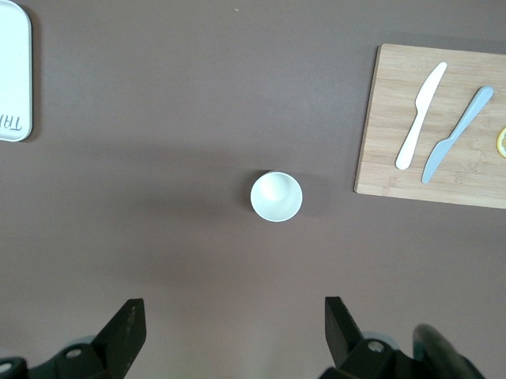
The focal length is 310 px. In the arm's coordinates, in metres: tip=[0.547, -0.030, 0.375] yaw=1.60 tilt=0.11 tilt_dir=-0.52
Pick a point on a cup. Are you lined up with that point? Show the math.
Cup: at (277, 193)
Spot straight below the gripper: (256, 187)
Gap right in the image: about 0.032 m
Gap up in the image: about -0.019 m
Image right, in the arm's axes = (cos(yaw), sin(yaw)) = (cos(1.60), sin(1.60)) = (-0.029, 1.000)
Image up, in the arm's axes = (-sin(yaw), cos(yaw)) = (-1.000, -0.029)
Move = gap right * image right + gap up * image up = 0.032 * (-0.029, 1.000) + (-0.019) * (-1.000, -0.029) = (0.018, 0.033) m
New position = tip + move = (0.547, -0.030) + (0.018, 0.033) = (0.565, 0.003) m
Distance to move = sqrt(0.018^2 + 0.033^2) = 0.038 m
Lined up (within 0.02 m)? 0.038 >= 0.02, so no
